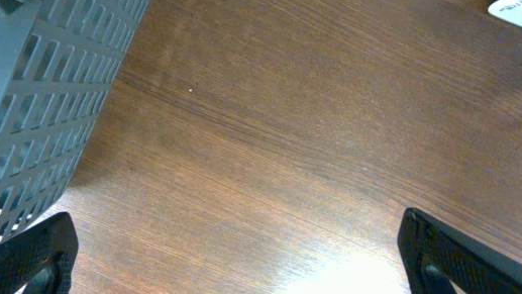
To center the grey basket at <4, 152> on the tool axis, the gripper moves 15.2 cm left and 4.3 cm down.
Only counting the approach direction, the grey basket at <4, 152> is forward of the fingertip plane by 10.6 cm.
